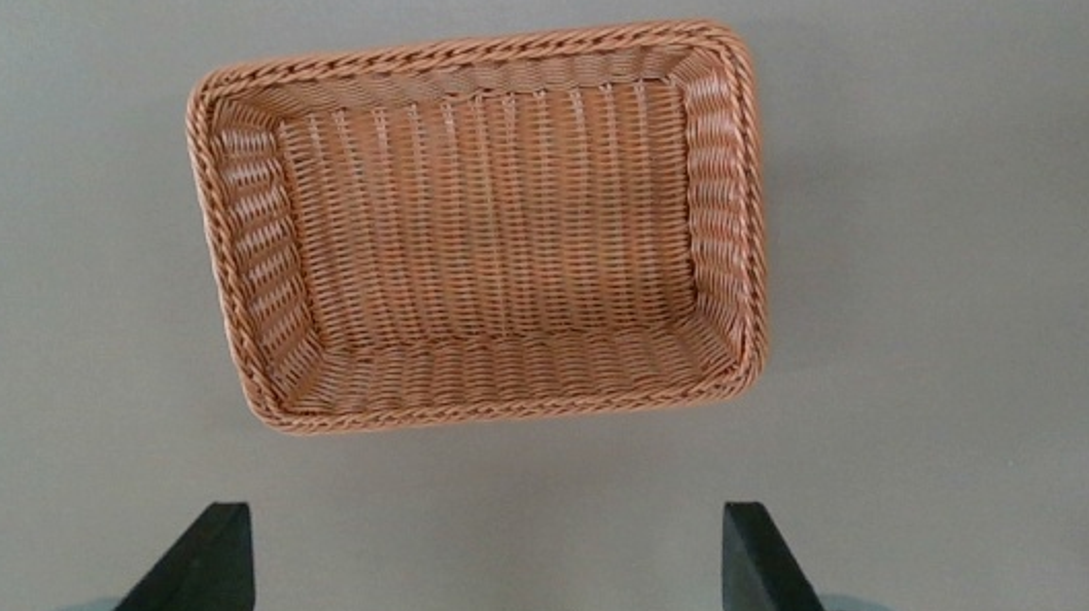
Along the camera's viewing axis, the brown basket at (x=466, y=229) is 54.8 centimeters out.
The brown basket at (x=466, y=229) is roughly 23.7 centimeters across.
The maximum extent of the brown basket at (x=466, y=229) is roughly 33.6 centimeters.
